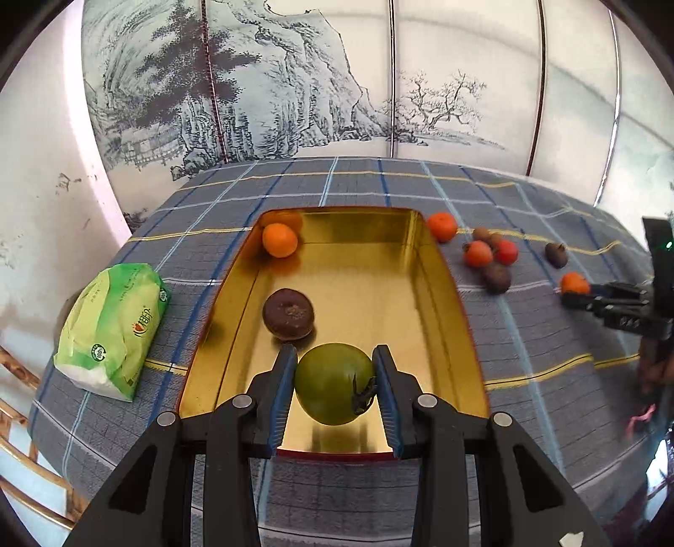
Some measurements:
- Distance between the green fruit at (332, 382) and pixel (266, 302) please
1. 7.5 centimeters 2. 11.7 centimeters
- 2
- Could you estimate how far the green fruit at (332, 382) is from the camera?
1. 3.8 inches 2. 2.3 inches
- 1
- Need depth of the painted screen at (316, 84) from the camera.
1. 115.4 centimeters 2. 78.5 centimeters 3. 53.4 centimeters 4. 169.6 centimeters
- 3
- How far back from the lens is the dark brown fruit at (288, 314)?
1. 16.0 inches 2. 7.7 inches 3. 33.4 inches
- 2
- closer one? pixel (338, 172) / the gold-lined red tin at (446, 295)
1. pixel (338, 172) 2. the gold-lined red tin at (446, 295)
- 2
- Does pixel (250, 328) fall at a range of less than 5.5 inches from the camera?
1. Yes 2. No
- 2
